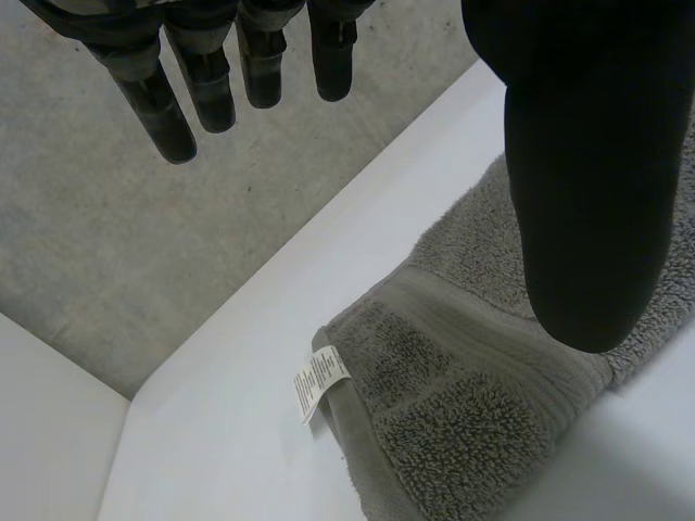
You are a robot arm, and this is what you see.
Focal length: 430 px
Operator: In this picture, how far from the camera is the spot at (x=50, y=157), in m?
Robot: 0.561
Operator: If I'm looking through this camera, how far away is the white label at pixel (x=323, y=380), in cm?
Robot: 26.4
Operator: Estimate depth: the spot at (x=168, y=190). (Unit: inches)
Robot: 24.2
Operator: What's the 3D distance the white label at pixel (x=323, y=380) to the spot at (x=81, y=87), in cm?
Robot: 53.8
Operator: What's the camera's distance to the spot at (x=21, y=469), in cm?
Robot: 41.6
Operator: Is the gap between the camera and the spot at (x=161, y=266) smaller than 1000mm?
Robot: Yes
